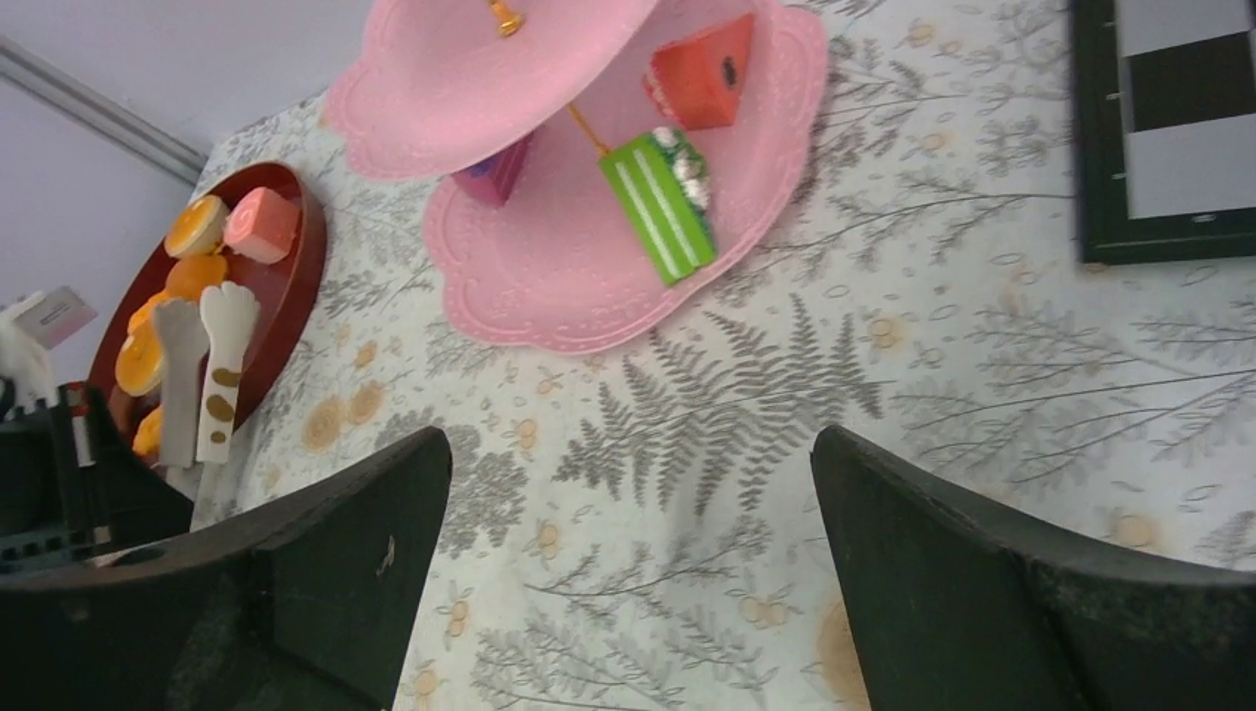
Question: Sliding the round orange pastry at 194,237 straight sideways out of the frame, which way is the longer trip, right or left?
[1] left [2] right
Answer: [2] right

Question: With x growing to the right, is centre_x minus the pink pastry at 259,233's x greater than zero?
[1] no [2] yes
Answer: [2] yes

